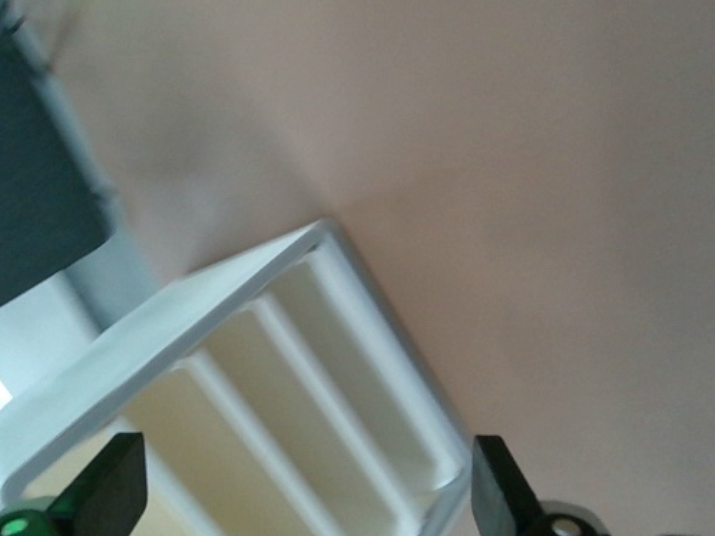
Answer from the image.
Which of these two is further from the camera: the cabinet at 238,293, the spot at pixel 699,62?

The cabinet at 238,293

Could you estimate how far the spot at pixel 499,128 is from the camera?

Approximately 31.7cm

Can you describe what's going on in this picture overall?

A tilted, slightly blurry view shows an open white unit with several parallel dividers against a plain pinkish-beige surface. A dark panel sits at the upper left, and two black gripper fingers poke in from the bottom edge.

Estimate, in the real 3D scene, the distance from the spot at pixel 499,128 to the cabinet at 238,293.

Approximately 21.2cm

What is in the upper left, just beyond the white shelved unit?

A dark, flat panel with a rounded corner is next to the white unit.

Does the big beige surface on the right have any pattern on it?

No, it looks plain

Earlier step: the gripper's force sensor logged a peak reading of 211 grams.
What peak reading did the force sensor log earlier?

211 grams

